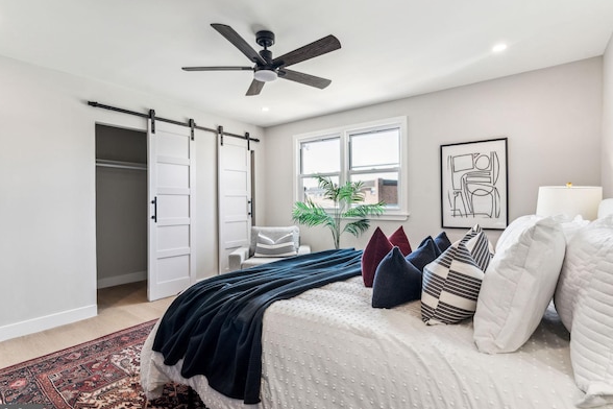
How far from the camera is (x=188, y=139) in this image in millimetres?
4363

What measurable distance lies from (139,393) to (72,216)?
214 centimetres

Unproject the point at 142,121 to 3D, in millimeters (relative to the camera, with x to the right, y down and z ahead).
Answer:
(-1937, -978, 3894)

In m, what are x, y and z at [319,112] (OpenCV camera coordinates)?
(0.18, -1.30, 4.66)

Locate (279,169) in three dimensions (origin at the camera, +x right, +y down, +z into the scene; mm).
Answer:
(-428, -564, 5338)

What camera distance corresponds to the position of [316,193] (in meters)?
5.04

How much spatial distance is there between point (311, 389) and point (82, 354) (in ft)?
7.28

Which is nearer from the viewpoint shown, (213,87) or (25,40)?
(25,40)

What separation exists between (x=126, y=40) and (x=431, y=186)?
11.0 ft

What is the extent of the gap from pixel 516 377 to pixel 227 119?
4.67m

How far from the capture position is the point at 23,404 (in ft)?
6.22

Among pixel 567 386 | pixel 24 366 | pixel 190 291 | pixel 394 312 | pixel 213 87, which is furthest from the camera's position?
pixel 213 87

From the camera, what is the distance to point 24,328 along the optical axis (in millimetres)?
2990

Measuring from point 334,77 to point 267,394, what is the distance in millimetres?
2952

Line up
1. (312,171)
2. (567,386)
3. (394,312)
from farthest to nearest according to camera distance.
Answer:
(312,171) → (394,312) → (567,386)

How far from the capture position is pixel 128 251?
5033 mm

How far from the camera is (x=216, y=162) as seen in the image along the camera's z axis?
4727 millimetres

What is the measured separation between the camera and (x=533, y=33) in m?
2.59

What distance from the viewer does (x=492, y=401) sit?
3.27 ft

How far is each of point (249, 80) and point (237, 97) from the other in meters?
0.57

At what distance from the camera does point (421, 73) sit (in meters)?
3.33

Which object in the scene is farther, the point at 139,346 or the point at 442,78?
the point at 442,78

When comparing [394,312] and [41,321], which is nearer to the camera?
[394,312]
